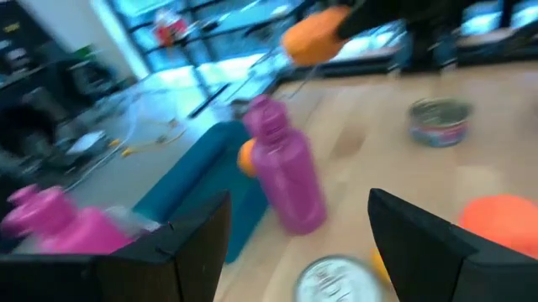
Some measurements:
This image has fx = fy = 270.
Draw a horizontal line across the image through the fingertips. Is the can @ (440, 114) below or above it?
Above.
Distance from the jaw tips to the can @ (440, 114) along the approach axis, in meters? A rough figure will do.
About 0.32 m.
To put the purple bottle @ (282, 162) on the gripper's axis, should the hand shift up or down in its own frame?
Down.
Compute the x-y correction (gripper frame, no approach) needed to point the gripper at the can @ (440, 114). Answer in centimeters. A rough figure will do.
25 cm right; 3 cm down.
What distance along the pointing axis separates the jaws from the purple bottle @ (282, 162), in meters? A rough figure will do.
About 0.18 m.
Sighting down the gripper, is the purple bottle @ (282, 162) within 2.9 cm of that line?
No.
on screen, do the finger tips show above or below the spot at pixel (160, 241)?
Above.
